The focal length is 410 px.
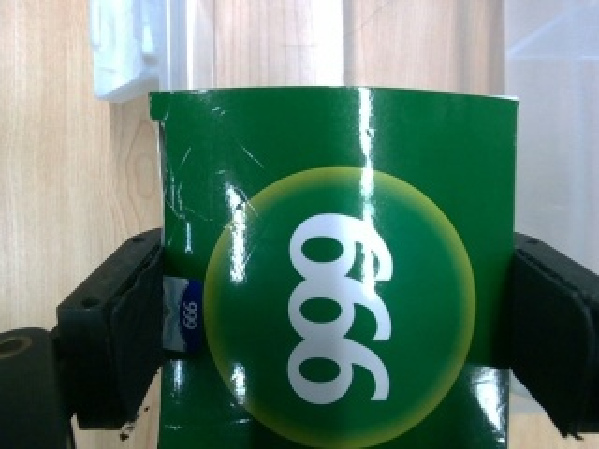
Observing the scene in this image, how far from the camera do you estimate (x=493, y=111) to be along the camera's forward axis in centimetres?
7.9

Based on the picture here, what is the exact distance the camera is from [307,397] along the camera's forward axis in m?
0.079

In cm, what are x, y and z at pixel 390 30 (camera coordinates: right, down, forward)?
(5.4, -11.6, 24.3)

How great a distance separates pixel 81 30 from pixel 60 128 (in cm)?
5.7

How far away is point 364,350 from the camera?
0.078 meters

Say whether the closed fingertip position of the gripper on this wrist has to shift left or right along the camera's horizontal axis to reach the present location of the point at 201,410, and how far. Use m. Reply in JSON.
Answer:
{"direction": "left", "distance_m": 0.026}

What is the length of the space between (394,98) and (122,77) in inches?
5.34

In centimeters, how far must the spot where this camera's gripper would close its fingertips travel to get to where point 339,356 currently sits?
3.9

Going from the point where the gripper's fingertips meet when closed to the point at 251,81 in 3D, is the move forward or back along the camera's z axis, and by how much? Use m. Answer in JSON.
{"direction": "forward", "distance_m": 0.123}

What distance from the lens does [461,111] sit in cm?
7.7

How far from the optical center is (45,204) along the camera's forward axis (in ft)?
0.744

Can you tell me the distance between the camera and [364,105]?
0.241 ft

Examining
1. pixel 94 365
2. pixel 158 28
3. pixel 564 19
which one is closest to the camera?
pixel 94 365

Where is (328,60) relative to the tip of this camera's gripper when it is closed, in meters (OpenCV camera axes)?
(0.010, -0.103, 0.127)

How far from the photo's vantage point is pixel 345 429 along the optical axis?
0.260 ft

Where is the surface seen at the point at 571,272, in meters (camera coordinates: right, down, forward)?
(0.050, 0.009, 0.075)

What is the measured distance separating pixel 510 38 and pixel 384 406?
25.2 cm

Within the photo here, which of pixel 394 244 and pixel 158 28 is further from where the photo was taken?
pixel 158 28

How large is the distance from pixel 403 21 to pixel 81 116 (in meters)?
0.196

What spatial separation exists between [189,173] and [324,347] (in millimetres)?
42

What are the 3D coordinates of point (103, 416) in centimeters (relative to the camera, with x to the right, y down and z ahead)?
(-3.3, 3.2, 6.8)

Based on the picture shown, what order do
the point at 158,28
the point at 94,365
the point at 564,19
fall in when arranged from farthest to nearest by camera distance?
the point at 564,19 > the point at 158,28 > the point at 94,365

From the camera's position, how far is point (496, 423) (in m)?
0.085

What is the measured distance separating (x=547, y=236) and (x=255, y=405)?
0.239 meters

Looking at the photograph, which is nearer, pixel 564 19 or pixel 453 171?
pixel 453 171

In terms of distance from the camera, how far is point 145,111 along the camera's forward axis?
0.232m
